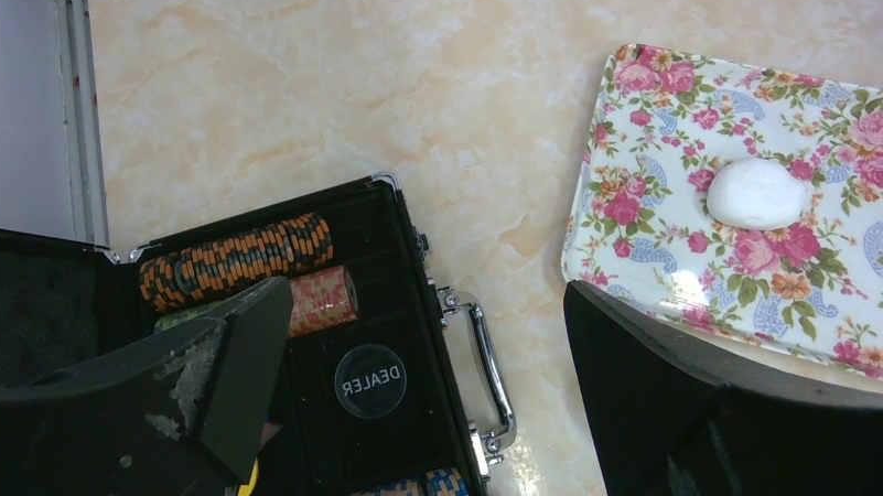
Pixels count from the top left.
> The white dough on the left side of the tool? Reply YES or NO.
NO.
> How much farther forward along the gripper's axis is the white dough than the fingertips?
147 mm.
